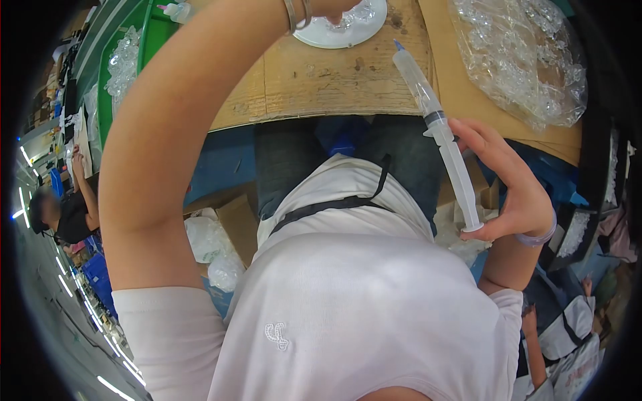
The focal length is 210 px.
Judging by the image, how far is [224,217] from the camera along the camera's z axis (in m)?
0.816

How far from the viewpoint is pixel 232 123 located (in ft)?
0.860

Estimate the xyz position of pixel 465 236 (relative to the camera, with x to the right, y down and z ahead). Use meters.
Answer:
(0.121, 0.030, 0.154)

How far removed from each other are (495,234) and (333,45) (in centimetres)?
27.3

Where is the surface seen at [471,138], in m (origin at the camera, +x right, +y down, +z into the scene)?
(0.114, -0.051, 0.131)

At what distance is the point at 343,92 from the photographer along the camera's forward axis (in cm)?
22.9

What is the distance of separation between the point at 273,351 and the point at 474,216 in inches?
7.62

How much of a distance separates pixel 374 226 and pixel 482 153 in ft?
0.506

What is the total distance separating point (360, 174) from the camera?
331 mm

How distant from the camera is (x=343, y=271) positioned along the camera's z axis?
0.146 m

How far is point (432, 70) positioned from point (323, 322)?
28.0cm

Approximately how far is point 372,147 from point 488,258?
12.16 inches

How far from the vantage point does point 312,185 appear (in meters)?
0.332

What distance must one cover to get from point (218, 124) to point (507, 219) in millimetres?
376

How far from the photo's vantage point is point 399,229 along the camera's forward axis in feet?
0.832

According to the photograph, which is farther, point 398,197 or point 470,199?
point 398,197

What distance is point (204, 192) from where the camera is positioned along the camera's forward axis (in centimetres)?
123.3

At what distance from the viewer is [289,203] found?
0.331 metres

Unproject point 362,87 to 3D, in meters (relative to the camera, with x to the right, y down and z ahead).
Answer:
(0.040, -0.140, 0.222)
